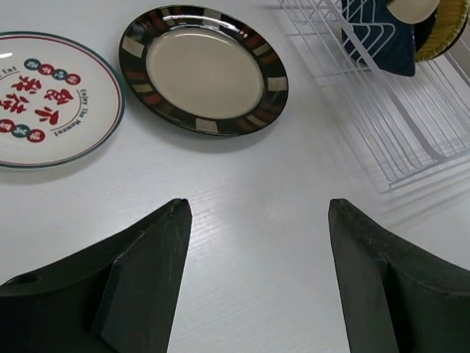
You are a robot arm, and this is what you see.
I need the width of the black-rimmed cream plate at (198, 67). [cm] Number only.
21.9
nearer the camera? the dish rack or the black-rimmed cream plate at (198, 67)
black-rimmed cream plate
